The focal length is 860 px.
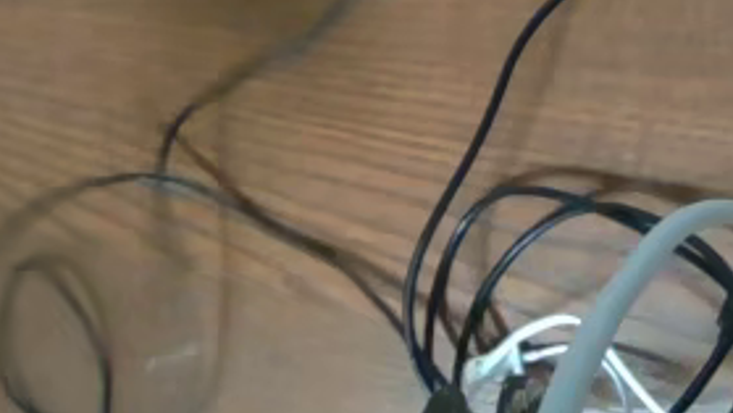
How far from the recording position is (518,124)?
37.7 cm

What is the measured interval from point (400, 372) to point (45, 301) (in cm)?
26.5

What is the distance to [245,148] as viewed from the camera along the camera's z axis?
468mm

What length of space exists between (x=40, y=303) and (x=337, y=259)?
235mm

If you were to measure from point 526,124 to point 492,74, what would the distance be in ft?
0.095

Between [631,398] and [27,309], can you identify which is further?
[27,309]

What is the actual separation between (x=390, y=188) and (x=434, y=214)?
0.092 feet

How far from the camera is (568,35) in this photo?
1.186 feet

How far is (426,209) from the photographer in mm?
405

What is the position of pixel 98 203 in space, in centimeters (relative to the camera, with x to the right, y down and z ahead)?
(-15.9, -0.3, 53.6)

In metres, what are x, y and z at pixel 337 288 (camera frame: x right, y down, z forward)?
(-0.013, 0.040, 0.436)

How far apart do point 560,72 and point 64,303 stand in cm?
35.1

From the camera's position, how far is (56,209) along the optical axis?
559 mm

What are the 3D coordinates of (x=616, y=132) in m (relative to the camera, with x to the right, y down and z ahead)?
(0.106, -0.031, 0.351)

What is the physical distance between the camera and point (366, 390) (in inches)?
16.89

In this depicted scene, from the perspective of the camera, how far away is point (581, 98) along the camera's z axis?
359 millimetres

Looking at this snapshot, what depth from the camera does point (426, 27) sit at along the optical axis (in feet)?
1.318

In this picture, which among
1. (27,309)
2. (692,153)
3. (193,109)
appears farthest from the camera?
(27,309)

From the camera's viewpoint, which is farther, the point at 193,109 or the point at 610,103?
the point at 193,109

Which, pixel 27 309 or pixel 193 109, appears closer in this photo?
pixel 193 109

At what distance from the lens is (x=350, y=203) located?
0.430m

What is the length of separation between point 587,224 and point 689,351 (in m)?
0.066

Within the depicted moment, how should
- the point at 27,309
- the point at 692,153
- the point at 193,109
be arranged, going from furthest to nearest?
1. the point at 27,309
2. the point at 193,109
3. the point at 692,153
